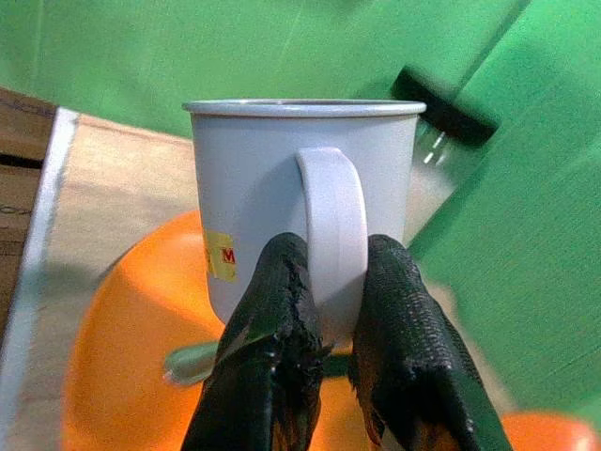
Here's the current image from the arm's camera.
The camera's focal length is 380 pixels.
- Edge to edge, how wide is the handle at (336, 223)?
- 1.2 cm
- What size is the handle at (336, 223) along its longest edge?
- 4.7 cm
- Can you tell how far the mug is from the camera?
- 8.8 cm
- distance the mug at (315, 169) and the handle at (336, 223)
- 1.7 cm
